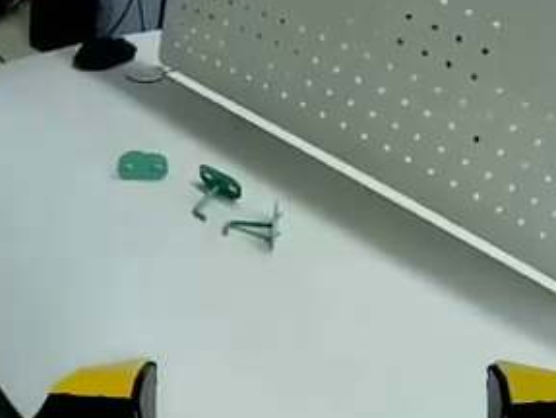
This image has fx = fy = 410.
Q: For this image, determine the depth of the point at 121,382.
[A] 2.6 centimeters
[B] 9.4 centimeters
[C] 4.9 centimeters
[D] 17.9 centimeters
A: B
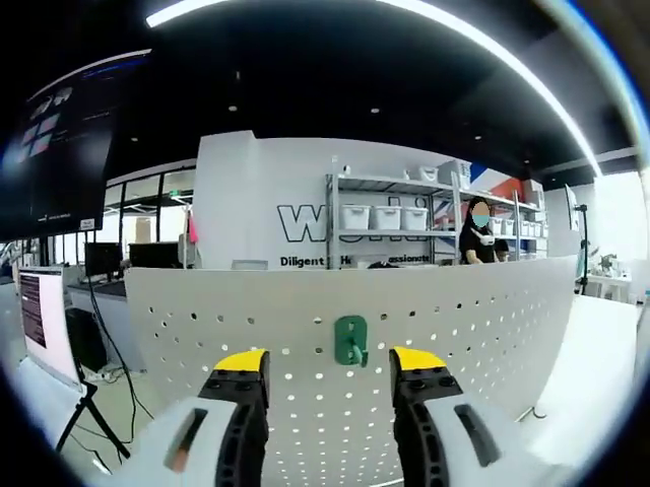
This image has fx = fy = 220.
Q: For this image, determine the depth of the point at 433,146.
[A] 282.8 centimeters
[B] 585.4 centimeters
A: A
